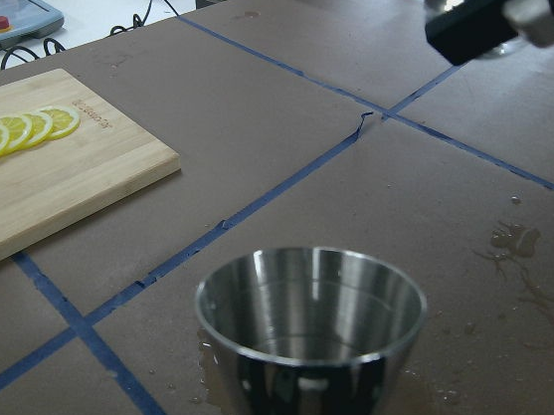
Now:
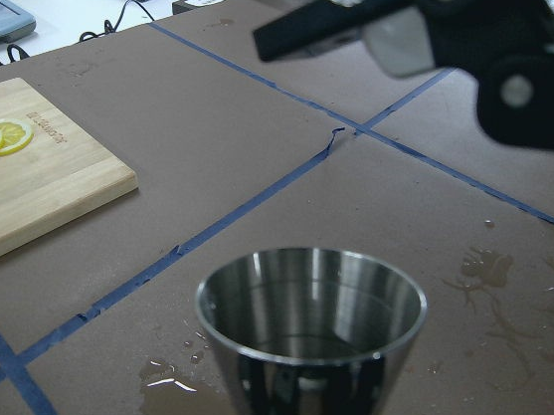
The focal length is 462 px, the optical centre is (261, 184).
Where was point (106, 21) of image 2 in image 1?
[135, 15]
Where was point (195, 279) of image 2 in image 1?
[240, 251]
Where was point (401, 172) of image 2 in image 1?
[429, 153]
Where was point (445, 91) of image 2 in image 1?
[467, 77]
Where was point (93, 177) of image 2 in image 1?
[140, 159]
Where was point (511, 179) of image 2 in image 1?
[535, 159]
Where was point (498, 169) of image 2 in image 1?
[523, 150]
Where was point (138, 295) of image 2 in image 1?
[190, 264]
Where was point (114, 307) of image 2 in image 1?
[169, 274]
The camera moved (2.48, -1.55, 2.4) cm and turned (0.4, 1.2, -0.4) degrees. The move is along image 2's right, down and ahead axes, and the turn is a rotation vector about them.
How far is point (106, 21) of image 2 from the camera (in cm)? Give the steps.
Same point in image 1: (135, 15)
Lens distortion: small
With the camera's turn undone = (135, 15) rotated by (-0.4, -1.2, 0.4) degrees = (126, 17)
Parallax in x = 126 - 106 = 20 px
Pixels from centre = 126 - 261 = -135 px
Depth = (focal length · move right - pixels from centre · move ahead) / parallax = (462 · 2.48 - (-135) · 2.4) / 20 = (1145.76 - (-324)) / 20 = 1469.76 / 20 = 73.5 cm
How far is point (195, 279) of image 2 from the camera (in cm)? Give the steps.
Same point in image 1: (240, 251)
Lens distortion: small
With the camera's turn undone = (240, 251) rotated by (-0.4, -1.2, 0.4) degrees = (230, 254)
Parallax in x = 230 - 195 = 35 px
Pixels from centre = 230 - 261 = -31 px
Depth = (focal length · move right - pixels from centre · move ahead) / parallax = (462 · 2.48 - (-31) · 2.4) / 35 = (1145.76 - (-74.4)) / 35 = 1220.16 / 35 = 34.9 cm
